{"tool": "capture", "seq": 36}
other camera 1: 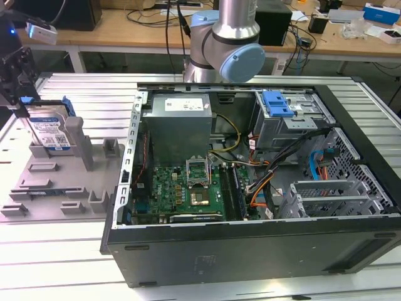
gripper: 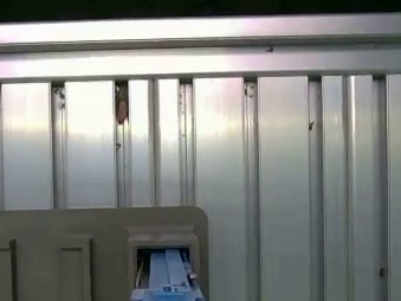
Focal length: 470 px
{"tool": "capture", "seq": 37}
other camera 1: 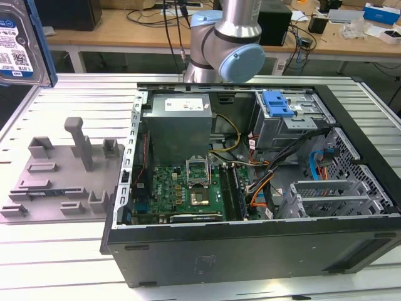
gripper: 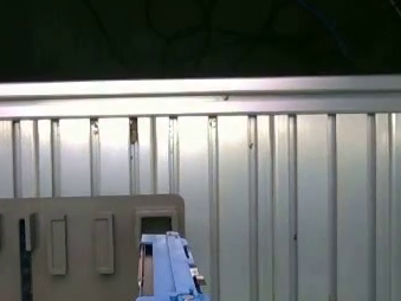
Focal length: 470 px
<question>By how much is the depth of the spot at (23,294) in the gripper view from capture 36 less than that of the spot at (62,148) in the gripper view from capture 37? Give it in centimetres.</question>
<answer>19.5 centimetres</answer>
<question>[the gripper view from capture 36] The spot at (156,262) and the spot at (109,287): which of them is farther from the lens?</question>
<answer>the spot at (109,287)</answer>
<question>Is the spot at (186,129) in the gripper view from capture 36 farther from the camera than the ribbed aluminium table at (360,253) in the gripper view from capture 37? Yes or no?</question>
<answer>no</answer>
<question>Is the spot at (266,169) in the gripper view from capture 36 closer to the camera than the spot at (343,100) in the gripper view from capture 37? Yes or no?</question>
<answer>yes</answer>
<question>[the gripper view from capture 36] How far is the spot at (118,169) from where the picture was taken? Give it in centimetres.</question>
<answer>approximately 29.4 centimetres</answer>
